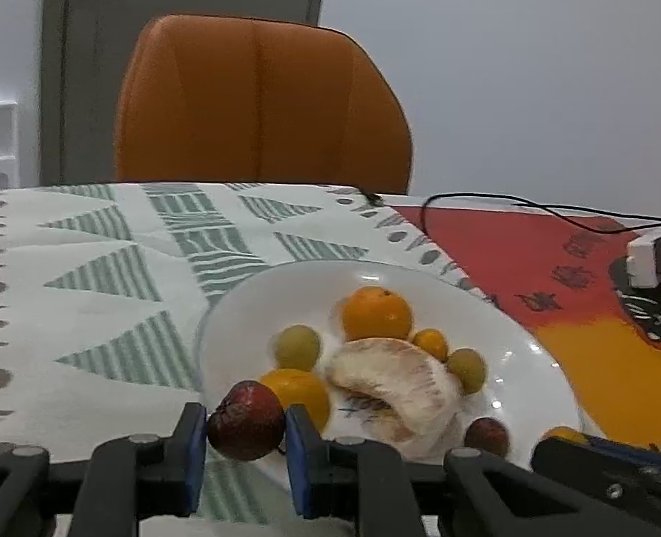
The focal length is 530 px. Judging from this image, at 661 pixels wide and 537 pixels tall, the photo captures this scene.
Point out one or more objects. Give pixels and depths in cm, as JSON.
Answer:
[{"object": "orange chair", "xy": [260, 107], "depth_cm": 78.4}, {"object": "dark red fruit", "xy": [244, 421], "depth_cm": 13.6}, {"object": "white plate", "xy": [525, 364], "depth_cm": 30.6}]

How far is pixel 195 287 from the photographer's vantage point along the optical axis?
348 mm

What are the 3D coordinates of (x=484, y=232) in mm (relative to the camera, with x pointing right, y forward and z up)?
(175, 583, 41)

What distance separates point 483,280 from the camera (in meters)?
0.472

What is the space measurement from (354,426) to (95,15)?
5.037ft

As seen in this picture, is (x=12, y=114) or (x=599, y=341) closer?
(x=599, y=341)

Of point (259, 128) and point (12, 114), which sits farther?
point (12, 114)

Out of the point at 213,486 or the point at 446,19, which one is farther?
the point at 446,19

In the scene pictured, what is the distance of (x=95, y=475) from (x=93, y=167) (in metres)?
1.692

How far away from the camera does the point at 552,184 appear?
37.97 inches

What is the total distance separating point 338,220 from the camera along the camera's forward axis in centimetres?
49.5

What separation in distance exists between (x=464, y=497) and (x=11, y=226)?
40.0 cm

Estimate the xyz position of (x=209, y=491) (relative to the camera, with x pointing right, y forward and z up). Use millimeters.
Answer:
(-51, 214, -98)

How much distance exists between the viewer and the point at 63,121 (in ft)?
4.772

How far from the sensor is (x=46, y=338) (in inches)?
10.51

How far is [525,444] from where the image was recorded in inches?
10.33

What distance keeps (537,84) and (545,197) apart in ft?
0.737

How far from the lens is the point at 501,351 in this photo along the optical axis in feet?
1.044
